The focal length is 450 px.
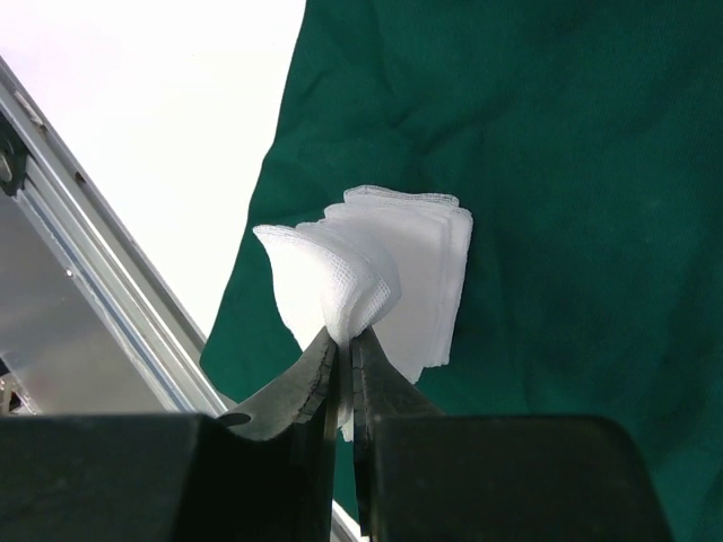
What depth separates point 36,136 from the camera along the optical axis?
34.5 cm

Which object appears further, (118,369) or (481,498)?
(118,369)

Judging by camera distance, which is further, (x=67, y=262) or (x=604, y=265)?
(x=67, y=262)

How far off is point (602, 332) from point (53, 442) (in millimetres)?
162

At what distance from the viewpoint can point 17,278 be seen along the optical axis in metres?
0.491

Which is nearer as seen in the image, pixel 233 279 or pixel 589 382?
pixel 589 382

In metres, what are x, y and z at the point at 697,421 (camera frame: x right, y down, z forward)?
(0.112, 0.049, 0.148)

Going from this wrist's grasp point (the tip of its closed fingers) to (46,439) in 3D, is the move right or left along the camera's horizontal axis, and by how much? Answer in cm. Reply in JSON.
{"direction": "left", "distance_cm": 1.8}

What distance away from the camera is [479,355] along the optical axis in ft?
0.612

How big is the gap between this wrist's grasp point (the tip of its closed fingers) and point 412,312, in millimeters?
32

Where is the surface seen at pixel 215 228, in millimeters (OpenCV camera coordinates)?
(-87, -27, 260)

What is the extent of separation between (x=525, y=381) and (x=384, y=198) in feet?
0.303

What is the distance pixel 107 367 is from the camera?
443 mm

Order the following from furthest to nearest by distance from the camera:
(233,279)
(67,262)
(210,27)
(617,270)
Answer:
(67,262), (233,279), (210,27), (617,270)

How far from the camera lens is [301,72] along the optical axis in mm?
182

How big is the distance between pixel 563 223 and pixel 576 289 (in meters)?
0.024

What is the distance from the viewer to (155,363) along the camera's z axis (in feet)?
1.235

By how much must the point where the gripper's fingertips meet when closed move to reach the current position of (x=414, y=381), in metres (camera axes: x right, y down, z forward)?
(0.025, 0.023, 0.027)

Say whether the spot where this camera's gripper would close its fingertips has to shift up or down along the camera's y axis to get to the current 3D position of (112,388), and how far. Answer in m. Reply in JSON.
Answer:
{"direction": "down", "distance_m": 0.100}

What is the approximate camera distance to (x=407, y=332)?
17.0 cm

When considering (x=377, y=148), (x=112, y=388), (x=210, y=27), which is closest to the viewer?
(x=377, y=148)

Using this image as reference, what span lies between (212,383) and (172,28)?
21.5cm

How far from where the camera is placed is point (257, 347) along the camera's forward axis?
0.897 feet

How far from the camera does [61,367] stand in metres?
0.527

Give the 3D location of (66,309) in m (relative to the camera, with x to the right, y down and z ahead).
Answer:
(-0.301, 0.036, 0.446)

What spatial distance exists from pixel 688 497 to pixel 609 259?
3.70 inches

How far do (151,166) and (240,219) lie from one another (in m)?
0.078
